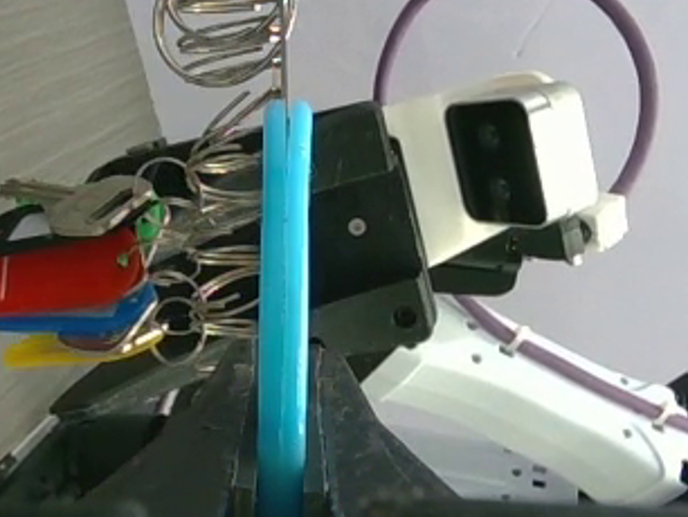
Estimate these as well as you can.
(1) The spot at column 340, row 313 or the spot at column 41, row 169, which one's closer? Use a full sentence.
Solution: Of the spot at column 41, row 169 and the spot at column 340, row 313, the one in front from the camera's view is the spot at column 340, row 313.
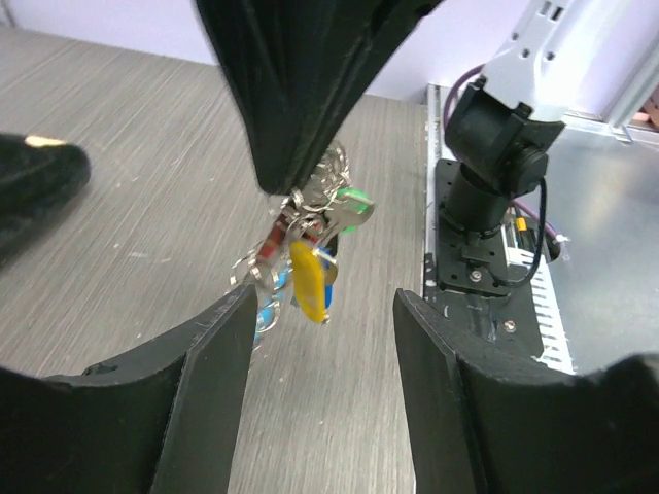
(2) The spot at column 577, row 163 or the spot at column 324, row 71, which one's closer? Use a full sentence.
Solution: Of the spot at column 324, row 71 and the spot at column 577, row 163, the one in front from the camera's view is the spot at column 324, row 71.
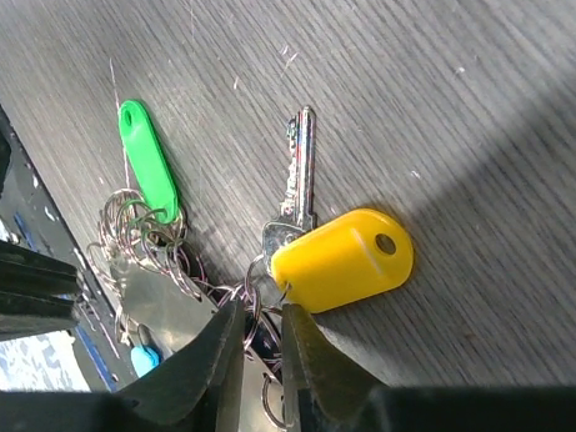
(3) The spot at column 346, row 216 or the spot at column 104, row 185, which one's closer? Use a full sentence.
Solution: Of the spot at column 104, row 185 and the spot at column 346, row 216, the one in front from the camera's view is the spot at column 346, row 216.
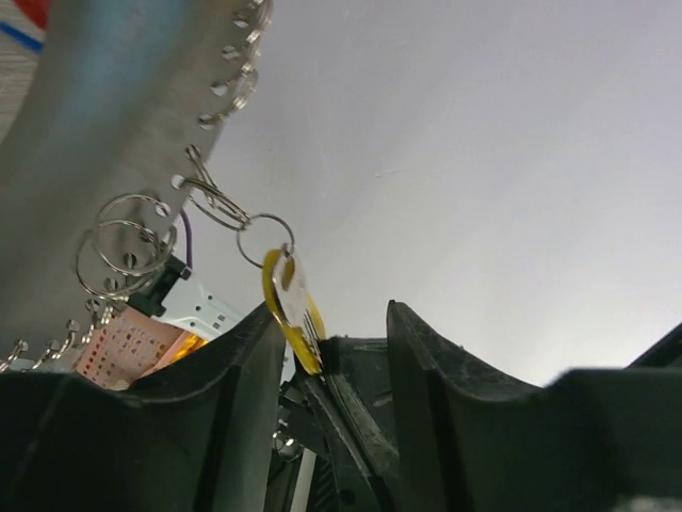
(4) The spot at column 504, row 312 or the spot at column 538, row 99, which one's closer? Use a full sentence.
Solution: Of the spot at column 538, row 99 and the spot at column 504, row 312, the one in front from the camera's view is the spot at column 538, row 99.
